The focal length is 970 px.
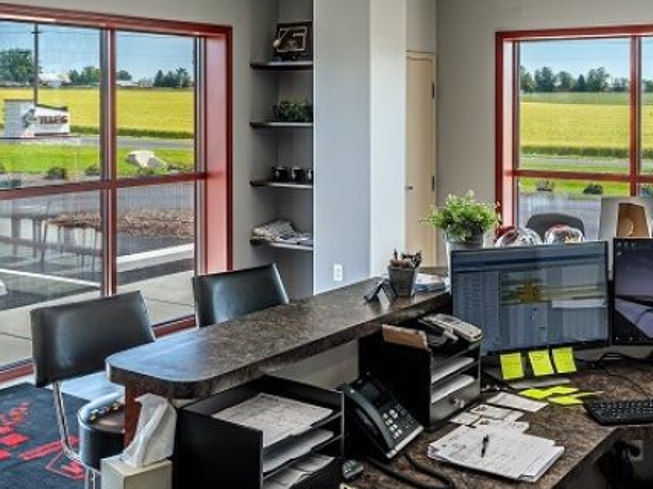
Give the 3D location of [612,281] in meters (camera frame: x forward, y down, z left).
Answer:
(3.32, 0.12, -0.96)

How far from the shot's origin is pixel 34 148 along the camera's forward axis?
585 centimetres

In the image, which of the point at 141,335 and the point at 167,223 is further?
the point at 167,223

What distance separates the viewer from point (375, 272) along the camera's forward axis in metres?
6.39

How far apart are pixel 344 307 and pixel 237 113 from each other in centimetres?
424

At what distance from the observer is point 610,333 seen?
3.32 meters

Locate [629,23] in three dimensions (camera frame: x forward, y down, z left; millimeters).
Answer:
(6802, -1537, -2091)

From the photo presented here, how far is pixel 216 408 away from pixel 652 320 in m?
1.72

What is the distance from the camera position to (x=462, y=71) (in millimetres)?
7446

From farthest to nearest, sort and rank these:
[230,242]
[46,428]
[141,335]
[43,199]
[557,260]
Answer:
1. [230,242]
2. [43,199]
3. [46,428]
4. [141,335]
5. [557,260]

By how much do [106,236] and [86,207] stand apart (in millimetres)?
250

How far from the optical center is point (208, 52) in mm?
6983

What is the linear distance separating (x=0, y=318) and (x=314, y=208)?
87.6 inches

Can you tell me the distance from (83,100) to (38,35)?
0.53m

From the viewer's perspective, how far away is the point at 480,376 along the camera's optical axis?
10.4 feet

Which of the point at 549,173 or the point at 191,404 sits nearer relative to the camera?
the point at 191,404

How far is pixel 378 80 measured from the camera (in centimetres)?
637

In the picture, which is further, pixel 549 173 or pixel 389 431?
pixel 549 173

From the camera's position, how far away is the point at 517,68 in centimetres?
738

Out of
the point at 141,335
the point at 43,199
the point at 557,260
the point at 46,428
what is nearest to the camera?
the point at 557,260

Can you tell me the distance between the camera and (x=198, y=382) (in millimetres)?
2086

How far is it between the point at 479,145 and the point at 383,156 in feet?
4.03

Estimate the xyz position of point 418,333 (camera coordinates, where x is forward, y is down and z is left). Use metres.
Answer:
(2.68, 0.24, -0.25)
